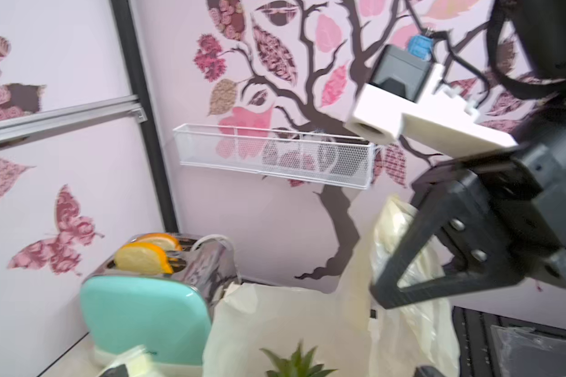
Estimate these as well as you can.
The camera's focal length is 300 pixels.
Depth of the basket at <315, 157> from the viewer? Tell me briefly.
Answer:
From where the picture was taken, the basket at <315, 157> is about 62.8 cm away.
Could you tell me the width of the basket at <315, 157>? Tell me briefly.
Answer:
For the basket at <315, 157>, the width is 9.4 cm.
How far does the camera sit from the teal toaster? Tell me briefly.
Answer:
The depth of the teal toaster is 49.7 cm.
